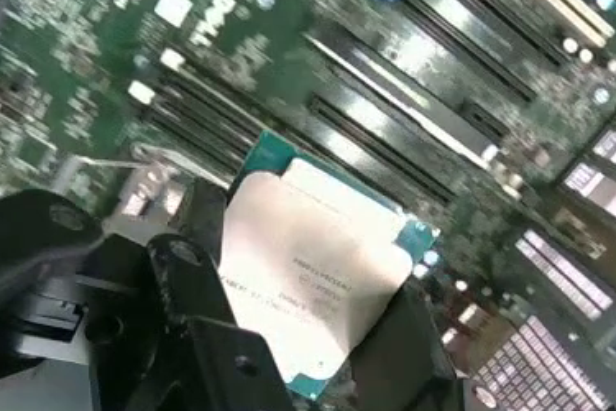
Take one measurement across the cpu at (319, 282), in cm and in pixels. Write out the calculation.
Real size ≈ 4.1 cm
Edge pixels: (223, 223), (377, 318)
Size in pixels = sqrt((377 - 223)^2 + (318 - 223)^2) = 181 px
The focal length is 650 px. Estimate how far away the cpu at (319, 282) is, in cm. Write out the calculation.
Distance = focal length * real size / size in pixels = 650 * 4.1 / 181 = 14.7 cm
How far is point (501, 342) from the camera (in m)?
0.350
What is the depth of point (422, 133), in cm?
33.3
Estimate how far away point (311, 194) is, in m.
0.135
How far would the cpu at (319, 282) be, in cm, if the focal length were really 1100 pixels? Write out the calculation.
Distance = focal length * real size / size in pixels = 1100 * 4.1 / 181 = 24.9 cm
